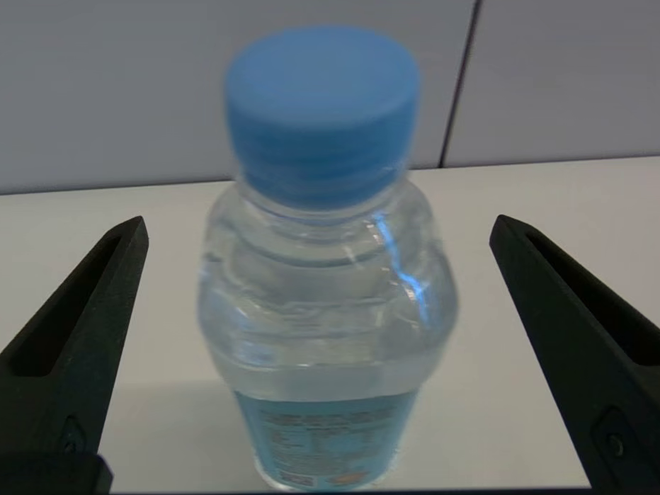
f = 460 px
measured depth of the printed blue label near (327, 429)	5 inches.
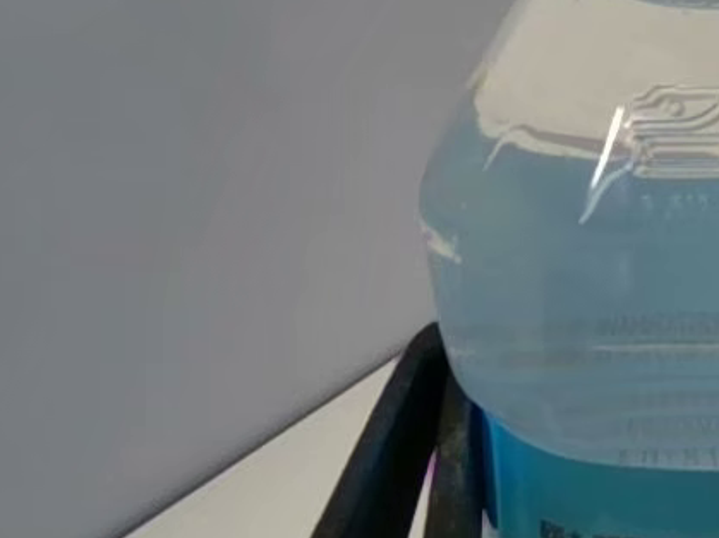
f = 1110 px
measured depth of the surface at (359, 357)	12 inches.
